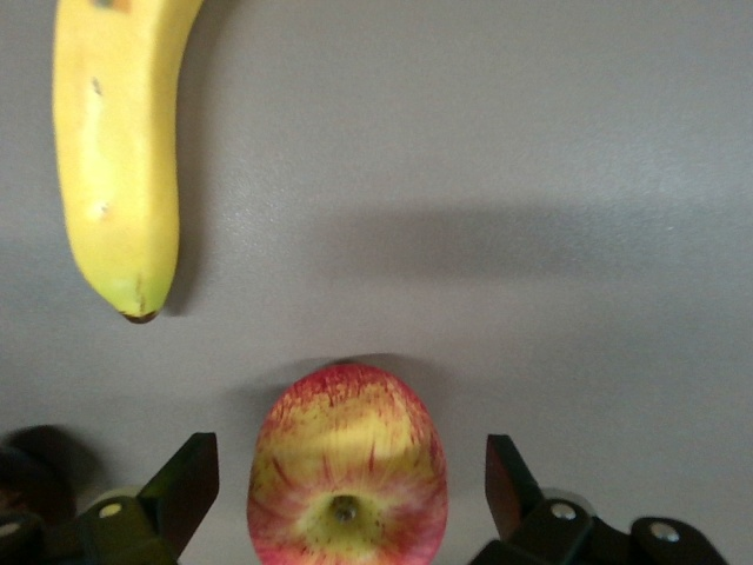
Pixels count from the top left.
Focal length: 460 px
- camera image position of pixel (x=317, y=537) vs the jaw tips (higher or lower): lower
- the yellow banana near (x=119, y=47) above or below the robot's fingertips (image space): above
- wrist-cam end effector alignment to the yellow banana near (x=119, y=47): left 2.9 in, then up 5.5 in
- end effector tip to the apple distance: 1.2 in
